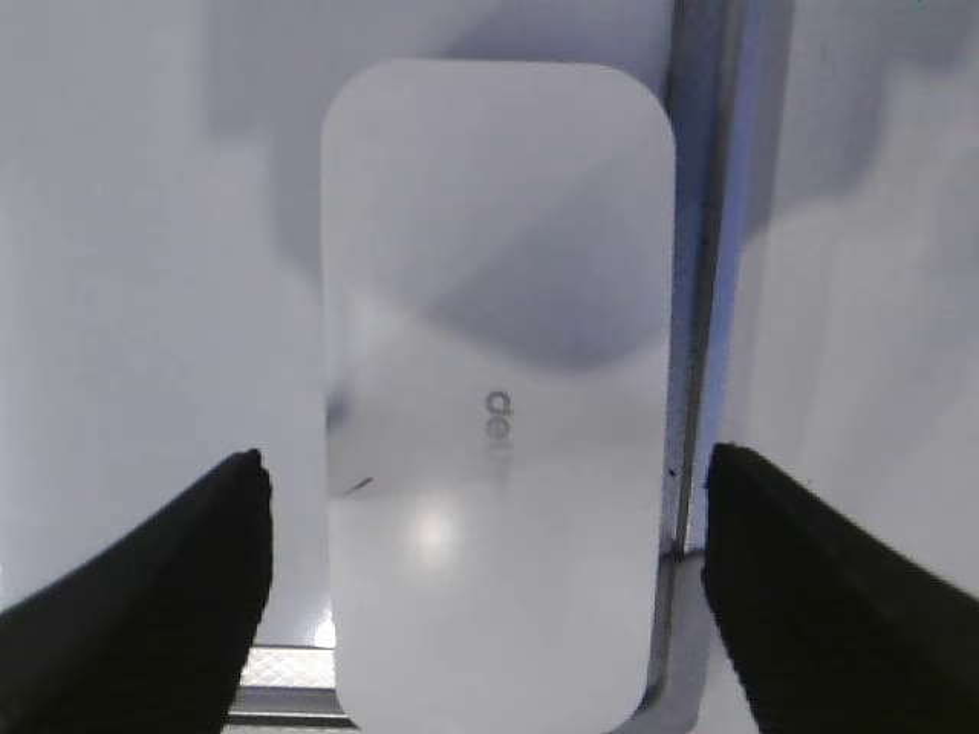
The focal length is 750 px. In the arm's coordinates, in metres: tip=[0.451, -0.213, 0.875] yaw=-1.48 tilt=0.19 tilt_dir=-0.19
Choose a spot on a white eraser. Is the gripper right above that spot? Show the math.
White eraser: at (499, 306)
Going straight down, the gripper lands at: (479, 454)
Gap right in the picture ≈ 0.003 m
Gap up in the picture ≈ 0.027 m
Picture right, in the arm's axes = (cos(yaw), sin(yaw)) = (cos(-1.48), sin(-1.48)) = (0.091, -0.996)
Picture up, in the arm's axes = (-sin(yaw), cos(yaw)) = (0.996, 0.091)
Move = gap right · picture right + gap up · picture up = 0.003 · (0.091, -0.996) + 0.027 · (0.996, 0.091) = (0.027, -0.001) m
New position = tip + move = (0.451, -0.213) + (0.027, -0.001) = (0.478, -0.214) m
Length of the move = √(0.027² + (-0.001)²) = 0.027 m
Lined up (within 0.02 m)? 0.027 ≥ 0.02, so no
